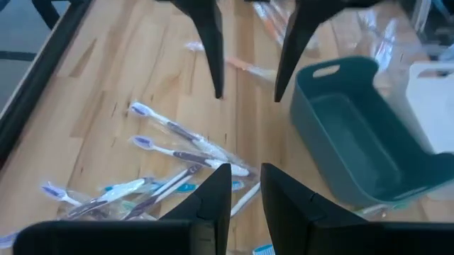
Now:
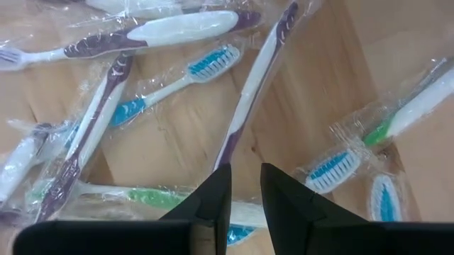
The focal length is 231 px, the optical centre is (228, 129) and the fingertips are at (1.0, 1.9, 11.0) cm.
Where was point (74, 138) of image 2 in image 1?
[159, 188]
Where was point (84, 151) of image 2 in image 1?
[161, 196]
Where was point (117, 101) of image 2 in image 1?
[185, 182]
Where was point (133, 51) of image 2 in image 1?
[203, 166]
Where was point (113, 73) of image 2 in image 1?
[190, 170]
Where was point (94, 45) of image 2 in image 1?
[188, 156]
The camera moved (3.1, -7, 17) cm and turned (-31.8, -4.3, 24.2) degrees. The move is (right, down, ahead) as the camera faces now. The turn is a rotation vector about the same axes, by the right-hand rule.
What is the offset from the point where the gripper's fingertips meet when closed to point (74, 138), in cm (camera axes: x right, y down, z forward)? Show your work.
Match in image 1: (159, 188)
Lens distortion: small
Corrected for the turn = (159, 188) rotated by (31.8, 4.3, -24.2) degrees = (181, 80)
Parallax in x = 181 − 74 = 107 px
Pixels from centre = 181 − 228 = -47 px
Depth = (focal length × move right − pixels from centre × move ahead) ÷ parallax = (231 × 3.1 − (-47) × 17) ÷ 107 = (716.1 − (-799)) ÷ 107 = 1515.1 ÷ 107 = 14.2 cm
Right of the camera = (x − centre x) × depth ÷ focal length = (74 − 228) × 14.2 ÷ 231 = -9.5 cm
Down from the camera = (y − centre y) × depth ÷ focal length = (138 − 129) × 14.2 ÷ 231 = 0.6 cm
From the fingertips = (right, down, depth) − fingertips = (-9.5, 0.6, 14.2) − (1.0, 1.9, 11.0) = (-10.5, -1.3, 3.2) cm
Between the fingers? no
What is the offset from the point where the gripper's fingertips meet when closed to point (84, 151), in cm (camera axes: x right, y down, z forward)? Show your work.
Match in image 1: (161, 196)
Lens distortion: small
Corrected for the turn = (161, 196) rotated by (31.8, 4.3, -24.2) degrees = (186, 86)
Parallax in x = 186 − 84 = 102 px
Pixels from centre = 186 − 228 = -42 px
Depth = (focal length × move right − pixels from centre × move ahead) ÷ parallax = (231 × 3.1 − (-42) × 17) ÷ 102 = (716.1 − (-714)) ÷ 102 = 1430.1 ÷ 102 = 14.0 cm
Right of the camera = (x − centre x) × depth ÷ focal length = (84 − 228) × 14.0 ÷ 231 = -8.7 cm
Down from the camera = (y − centre y) × depth ÷ focal length = (151 − 129) × 14.0 ÷ 231 = 1.3 cm
From the fingertips = (right, down, depth) − fingertips = (-8.7, 1.3, 14.0) − (1.0, 1.9, 11.0) = (-9.7, -0.6, 3.0) cm
Between the fingers? no
